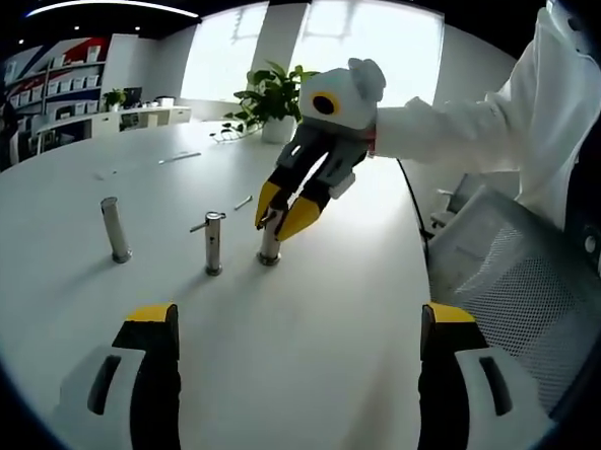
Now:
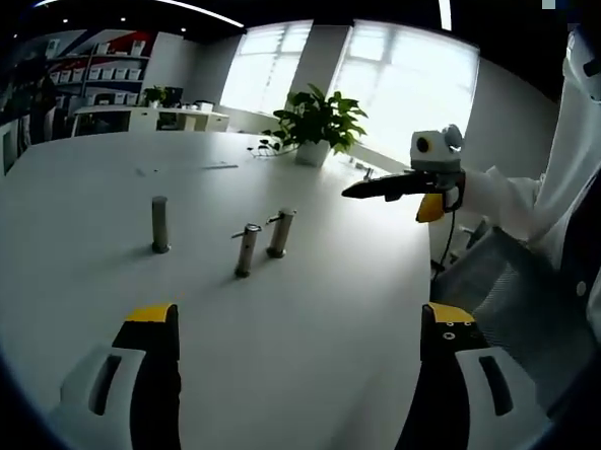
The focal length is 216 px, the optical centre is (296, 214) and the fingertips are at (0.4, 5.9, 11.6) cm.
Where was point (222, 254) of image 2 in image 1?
[189, 252]
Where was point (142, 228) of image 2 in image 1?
[101, 238]
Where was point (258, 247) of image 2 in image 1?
[228, 240]
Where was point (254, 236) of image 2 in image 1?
[217, 225]
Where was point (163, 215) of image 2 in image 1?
[115, 219]
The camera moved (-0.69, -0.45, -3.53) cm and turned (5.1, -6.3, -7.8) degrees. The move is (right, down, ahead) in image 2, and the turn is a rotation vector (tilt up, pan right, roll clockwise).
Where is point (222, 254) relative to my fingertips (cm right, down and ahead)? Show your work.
In image 1: (189, 252)
Lens distortion: too large to triangulate
Depth ≈ 25.5 cm
Right of the camera ≈ -9.1 cm
Down from the camera ≈ 5.1 cm
From the fingertips = (right, down, depth) − fingertips = (-9.1, 5.1, 25.5) − (0.4, 5.9, 11.6) = (-9.5, -0.8, 13.9) cm
Would the fingertips close on that exact spot? no
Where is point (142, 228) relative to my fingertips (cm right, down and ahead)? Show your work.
In image 1: (101, 238)
Lens distortion: too large to triangulate
Depth ≈ 23.9 cm
Right of the camera ≈ -20.9 cm
Down from the camera ≈ 1.9 cm
From the fingertips = (right, down, depth) − fingertips = (-20.9, 1.9, 23.9) − (0.4, 5.9, 11.6) = (-21.3, -4.0, 12.3) cm
Would the fingertips close on that exact spot? no
